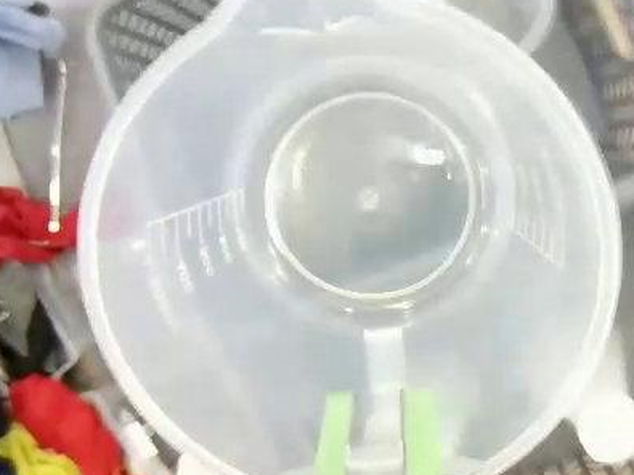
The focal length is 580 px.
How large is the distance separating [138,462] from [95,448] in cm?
12.9

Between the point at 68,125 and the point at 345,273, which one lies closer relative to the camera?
the point at 345,273

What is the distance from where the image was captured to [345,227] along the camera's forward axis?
0.186 m

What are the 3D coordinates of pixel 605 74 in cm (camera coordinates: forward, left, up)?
(36.1, -19.9, 11.6)

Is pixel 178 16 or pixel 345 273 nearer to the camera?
pixel 345 273

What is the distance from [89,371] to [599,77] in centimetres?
141.0

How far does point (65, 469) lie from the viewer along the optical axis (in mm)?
1300

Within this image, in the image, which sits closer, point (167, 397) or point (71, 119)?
point (167, 397)

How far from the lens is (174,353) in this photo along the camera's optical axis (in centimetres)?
11.7

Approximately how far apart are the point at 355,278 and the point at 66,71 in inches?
60.18

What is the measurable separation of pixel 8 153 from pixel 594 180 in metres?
1.737

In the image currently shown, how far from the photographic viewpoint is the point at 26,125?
150.3cm

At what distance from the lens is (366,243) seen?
18.6 centimetres

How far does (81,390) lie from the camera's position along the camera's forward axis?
143.1 cm

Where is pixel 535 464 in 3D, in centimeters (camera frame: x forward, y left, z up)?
(43.6, -18.2, -18.8)

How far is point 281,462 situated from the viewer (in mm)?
110

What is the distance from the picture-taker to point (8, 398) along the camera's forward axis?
1383 mm

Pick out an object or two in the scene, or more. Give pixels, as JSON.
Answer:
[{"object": "beaker", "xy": [358, 199]}]
